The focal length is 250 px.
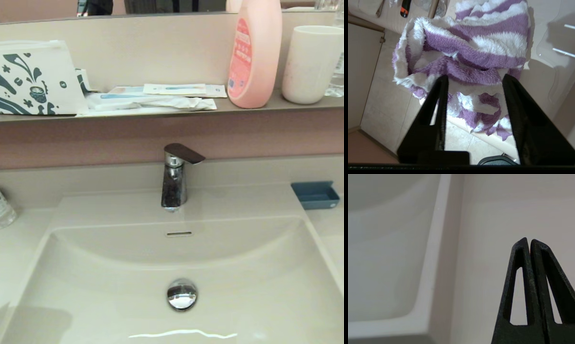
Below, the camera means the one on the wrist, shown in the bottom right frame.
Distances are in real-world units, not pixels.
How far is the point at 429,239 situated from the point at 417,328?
10.7 cm

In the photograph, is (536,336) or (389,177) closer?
(536,336)

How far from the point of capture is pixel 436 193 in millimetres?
346

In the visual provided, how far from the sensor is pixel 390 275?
1.231 ft

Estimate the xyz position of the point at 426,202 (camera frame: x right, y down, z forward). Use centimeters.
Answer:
(-5.5, -9.3, 42.5)

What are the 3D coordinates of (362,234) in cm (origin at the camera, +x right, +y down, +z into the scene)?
(-16.4, -4.1, 46.2)

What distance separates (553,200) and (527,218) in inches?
2.27

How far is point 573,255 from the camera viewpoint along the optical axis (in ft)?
0.96

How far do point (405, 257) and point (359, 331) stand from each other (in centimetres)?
16.8

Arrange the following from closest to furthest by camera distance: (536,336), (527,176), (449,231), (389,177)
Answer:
1. (536,336)
2. (449,231)
3. (527,176)
4. (389,177)

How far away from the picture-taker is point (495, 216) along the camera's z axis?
1.186 feet

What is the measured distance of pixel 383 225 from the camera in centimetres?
45.9

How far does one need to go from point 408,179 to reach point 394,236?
108mm

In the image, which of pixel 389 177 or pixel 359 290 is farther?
pixel 389 177

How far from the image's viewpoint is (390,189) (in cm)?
47.1

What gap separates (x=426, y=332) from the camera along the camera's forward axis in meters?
0.22

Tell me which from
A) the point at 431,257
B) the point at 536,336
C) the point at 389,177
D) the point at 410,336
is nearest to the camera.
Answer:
the point at 536,336

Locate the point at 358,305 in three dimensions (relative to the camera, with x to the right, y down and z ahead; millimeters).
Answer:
(-134, 62, 363)

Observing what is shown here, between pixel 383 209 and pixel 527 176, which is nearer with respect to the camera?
pixel 527 176

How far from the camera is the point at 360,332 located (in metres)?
0.23

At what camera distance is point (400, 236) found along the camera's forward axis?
1.383ft

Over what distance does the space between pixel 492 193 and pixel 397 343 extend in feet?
0.86

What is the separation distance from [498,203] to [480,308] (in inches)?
7.02
